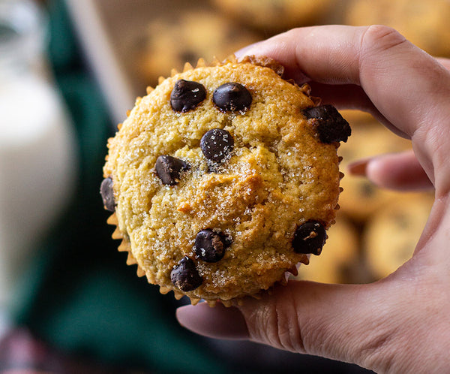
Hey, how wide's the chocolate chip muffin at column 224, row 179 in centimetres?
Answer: Roughly 6.9 cm
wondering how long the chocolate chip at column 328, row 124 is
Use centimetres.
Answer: Roughly 1.3 cm
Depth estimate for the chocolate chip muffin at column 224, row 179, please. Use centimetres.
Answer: Roughly 19.0 cm
